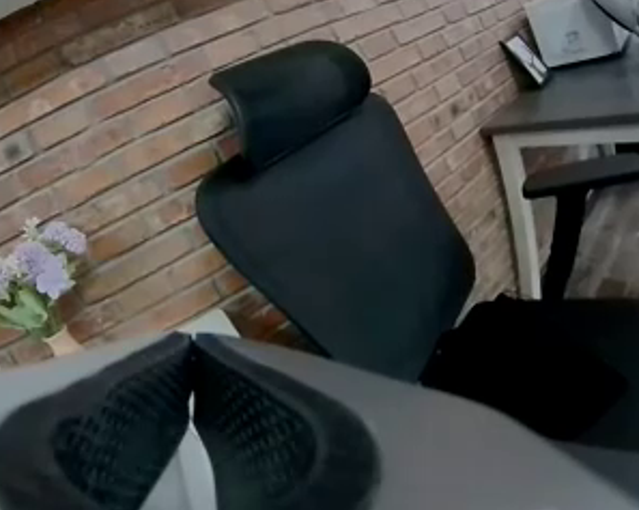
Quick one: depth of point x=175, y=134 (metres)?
About 0.515 metres.
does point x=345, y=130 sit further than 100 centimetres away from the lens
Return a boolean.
False
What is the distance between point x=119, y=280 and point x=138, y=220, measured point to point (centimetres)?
Somewhere around 12.2 centimetres.
